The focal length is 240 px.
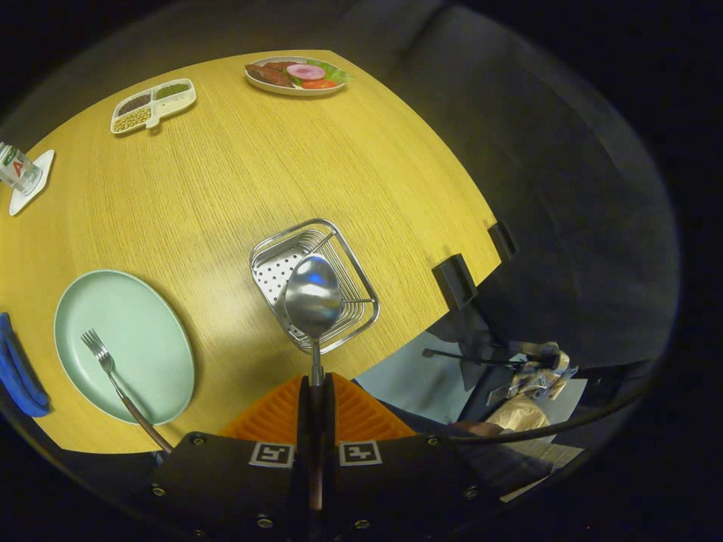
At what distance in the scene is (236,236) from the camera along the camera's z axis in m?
0.25

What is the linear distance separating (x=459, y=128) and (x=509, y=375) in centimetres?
105.2

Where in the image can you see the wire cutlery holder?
[272,276]

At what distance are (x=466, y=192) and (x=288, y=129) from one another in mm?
362

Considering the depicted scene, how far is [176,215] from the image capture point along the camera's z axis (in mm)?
223

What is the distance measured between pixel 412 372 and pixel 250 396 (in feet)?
4.00

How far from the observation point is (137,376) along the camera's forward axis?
15.8cm

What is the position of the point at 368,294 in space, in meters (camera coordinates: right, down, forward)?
(0.009, 0.032, 0.300)

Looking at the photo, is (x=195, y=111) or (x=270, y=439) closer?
(x=270, y=439)

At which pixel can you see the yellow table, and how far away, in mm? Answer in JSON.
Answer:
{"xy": [224, 182], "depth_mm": 254}

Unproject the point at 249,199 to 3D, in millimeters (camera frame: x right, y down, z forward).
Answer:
(-134, -102, 264)

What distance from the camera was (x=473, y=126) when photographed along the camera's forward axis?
0.38 m

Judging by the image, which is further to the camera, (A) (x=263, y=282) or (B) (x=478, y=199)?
(B) (x=478, y=199)

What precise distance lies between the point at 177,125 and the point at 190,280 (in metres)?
0.30

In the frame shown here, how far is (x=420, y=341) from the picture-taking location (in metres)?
1.31

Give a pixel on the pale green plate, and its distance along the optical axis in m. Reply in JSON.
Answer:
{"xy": [124, 346], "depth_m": 0.161}

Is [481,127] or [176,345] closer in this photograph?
[176,345]

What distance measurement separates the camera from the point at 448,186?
0.42 meters

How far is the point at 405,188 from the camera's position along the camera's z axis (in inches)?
14.59

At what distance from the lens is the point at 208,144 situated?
0.818 ft
